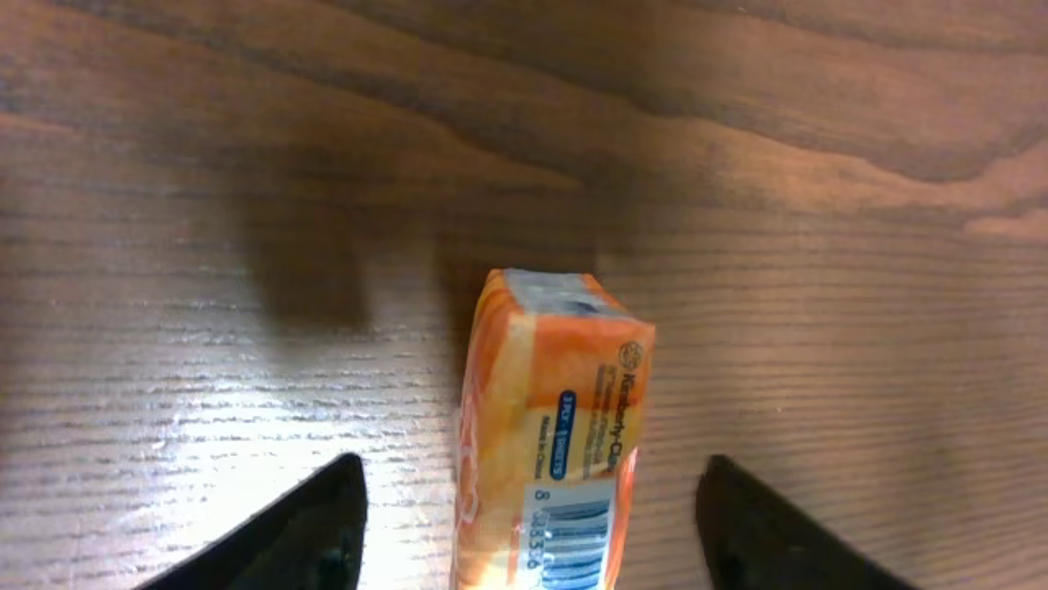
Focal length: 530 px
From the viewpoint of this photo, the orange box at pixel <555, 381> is 8.1cm away.
